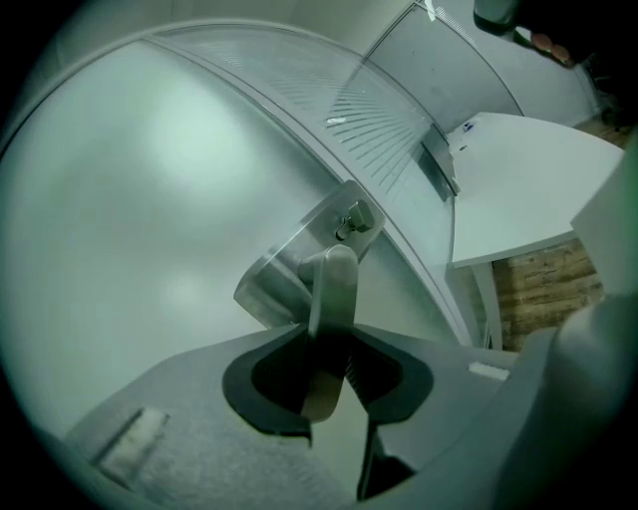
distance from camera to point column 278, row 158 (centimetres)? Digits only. 18.5
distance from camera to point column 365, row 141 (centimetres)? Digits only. 29.0
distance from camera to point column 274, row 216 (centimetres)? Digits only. 16.7
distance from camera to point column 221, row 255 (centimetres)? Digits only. 13.2
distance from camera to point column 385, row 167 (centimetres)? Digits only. 29.9
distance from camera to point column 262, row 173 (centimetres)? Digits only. 17.0
